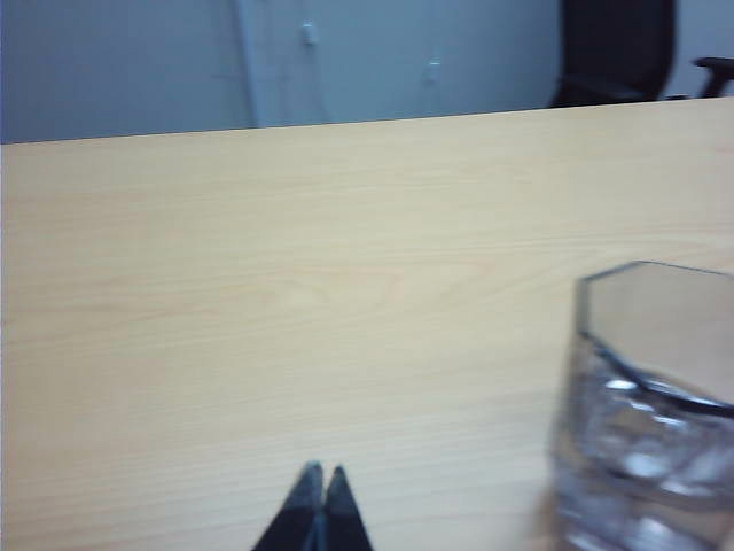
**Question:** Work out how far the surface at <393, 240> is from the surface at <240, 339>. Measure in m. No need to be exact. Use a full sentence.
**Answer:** distance from the surface at <393, 240> to the surface at <240, 339> is roughly 0.16 m

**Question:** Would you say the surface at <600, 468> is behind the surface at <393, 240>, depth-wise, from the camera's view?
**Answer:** nope

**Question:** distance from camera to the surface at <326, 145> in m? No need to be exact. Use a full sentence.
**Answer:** Seen from the camera, the surface at <326, 145> lies at a depth of 0.63 m.

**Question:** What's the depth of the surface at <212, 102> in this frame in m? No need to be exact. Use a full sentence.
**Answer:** Looking through the camera, the surface at <212, 102> is about 1.76 m away.

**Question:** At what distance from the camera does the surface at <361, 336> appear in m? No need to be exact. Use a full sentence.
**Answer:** As far as I can tell, the surface at <361, 336> is 0.33 m from the camera.

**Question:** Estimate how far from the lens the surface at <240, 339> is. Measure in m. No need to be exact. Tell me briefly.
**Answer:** The depth at the surface at <240, 339> is 0.33 m.

